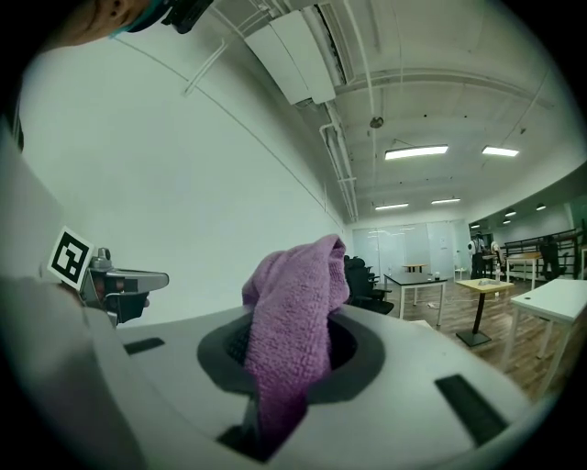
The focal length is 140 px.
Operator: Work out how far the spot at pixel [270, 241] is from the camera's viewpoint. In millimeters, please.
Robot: 1071
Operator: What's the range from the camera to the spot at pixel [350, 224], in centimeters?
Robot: 552.3
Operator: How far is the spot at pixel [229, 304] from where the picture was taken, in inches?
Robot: 26.2
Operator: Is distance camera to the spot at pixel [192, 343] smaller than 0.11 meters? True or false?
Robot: true
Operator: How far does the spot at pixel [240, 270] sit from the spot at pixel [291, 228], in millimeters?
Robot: 743
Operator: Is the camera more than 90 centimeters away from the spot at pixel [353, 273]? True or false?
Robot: true
